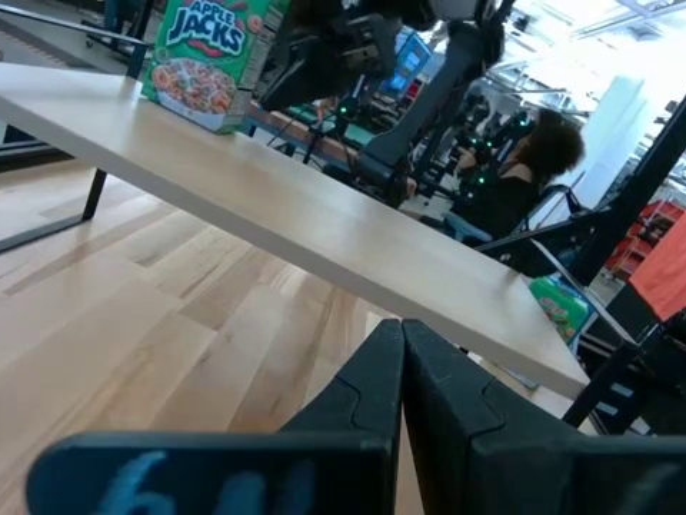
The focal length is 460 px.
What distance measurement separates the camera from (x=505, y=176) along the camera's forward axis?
6.406ft

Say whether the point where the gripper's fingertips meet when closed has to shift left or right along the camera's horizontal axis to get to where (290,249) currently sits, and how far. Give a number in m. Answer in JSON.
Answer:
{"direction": "left", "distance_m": 0.043}

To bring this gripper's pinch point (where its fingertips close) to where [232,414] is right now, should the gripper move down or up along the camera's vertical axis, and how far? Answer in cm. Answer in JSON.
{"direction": "down", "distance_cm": 9.0}

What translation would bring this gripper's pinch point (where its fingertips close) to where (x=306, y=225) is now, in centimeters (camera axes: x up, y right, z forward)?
(3.9, -3.7, 17.0)

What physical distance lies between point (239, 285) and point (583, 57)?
15.586 ft

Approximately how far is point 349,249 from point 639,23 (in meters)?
5.012

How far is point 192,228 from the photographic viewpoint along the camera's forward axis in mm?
563

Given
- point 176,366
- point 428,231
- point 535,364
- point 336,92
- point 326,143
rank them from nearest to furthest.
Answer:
point 535,364 → point 176,366 → point 428,231 → point 336,92 → point 326,143

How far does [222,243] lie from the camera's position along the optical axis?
0.559m

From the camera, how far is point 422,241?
14.78 inches

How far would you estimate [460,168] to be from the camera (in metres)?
2.025

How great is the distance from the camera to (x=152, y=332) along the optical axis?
0.368m

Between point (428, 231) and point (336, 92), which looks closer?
point (428, 231)

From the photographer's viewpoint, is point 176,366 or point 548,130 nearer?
point 176,366

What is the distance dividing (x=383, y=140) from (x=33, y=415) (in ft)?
1.926

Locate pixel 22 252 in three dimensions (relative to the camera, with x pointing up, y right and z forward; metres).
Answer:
(0.004, -0.260, 0.384)

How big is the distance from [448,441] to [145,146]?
0.263 meters

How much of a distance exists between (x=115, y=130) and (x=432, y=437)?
273mm

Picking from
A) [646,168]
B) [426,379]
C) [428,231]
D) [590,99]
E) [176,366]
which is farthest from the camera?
[590,99]

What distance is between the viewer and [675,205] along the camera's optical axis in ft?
13.791

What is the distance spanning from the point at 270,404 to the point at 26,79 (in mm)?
267

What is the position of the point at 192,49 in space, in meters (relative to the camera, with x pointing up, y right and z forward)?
(0.161, -0.117, 0.364)

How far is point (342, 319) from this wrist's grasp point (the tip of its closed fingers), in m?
0.420

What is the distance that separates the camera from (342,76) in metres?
0.462

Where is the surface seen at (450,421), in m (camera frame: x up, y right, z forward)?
(-0.024, 0.016, 0.066)

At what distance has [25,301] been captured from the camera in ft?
1.107

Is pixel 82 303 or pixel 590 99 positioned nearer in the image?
pixel 82 303
